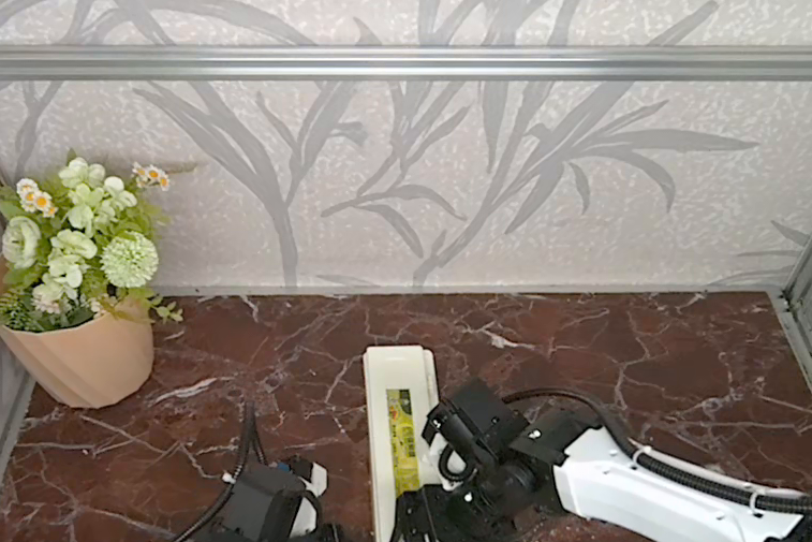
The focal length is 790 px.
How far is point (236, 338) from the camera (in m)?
1.178
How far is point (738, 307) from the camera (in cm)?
122.0
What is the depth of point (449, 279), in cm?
126.0
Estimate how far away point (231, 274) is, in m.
1.253
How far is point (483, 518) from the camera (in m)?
0.753
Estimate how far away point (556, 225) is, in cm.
119.2
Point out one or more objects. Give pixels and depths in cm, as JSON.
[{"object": "green white artificial flowers", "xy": [77, 249], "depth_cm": 88.0}, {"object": "terracotta flower pot", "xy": [106, 359], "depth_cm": 97.0}]
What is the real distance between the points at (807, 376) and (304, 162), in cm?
78.9
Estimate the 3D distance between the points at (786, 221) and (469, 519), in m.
0.757
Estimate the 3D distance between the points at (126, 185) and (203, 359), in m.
0.322
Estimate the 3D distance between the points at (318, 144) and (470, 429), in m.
0.532
